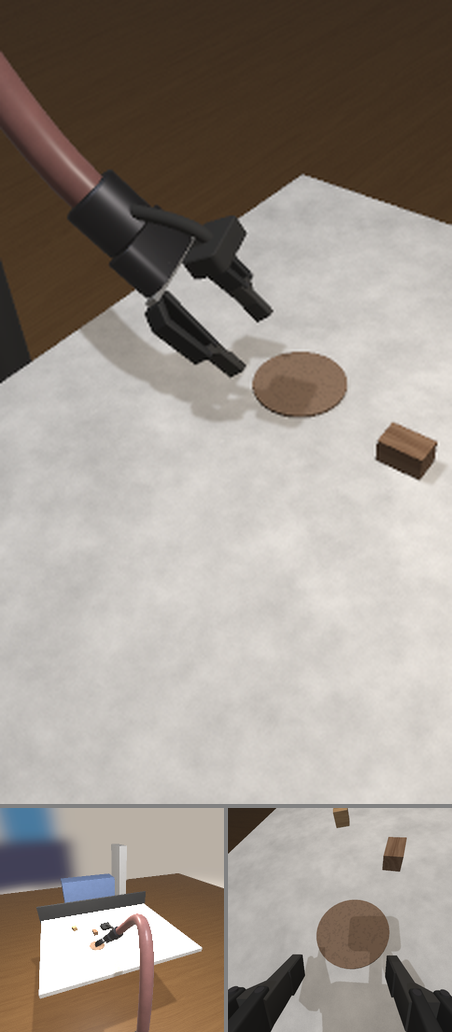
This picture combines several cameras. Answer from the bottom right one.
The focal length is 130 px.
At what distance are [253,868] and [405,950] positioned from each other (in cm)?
33.9

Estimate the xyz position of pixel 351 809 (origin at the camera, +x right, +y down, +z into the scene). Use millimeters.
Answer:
(30, -287, 331)

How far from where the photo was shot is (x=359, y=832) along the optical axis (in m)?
0.28

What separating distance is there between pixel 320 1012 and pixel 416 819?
0.39 m

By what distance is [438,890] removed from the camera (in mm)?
175

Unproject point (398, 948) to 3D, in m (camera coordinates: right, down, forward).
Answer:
(0.074, 0.036, 0.153)

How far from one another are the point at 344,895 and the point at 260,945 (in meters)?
0.15

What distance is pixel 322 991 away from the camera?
154 mm

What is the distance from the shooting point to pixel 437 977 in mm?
130

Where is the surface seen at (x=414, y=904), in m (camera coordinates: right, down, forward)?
(0.108, -0.022, 0.174)

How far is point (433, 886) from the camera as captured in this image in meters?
0.18

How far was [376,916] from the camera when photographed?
6.91 inches

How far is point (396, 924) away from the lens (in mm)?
168

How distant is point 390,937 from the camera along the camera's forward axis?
0.16 meters

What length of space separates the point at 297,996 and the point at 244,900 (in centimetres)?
20.3

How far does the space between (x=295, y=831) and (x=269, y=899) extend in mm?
206

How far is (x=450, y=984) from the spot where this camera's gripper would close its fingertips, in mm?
117

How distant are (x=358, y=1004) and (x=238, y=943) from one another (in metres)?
0.20

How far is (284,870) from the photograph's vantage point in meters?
0.27
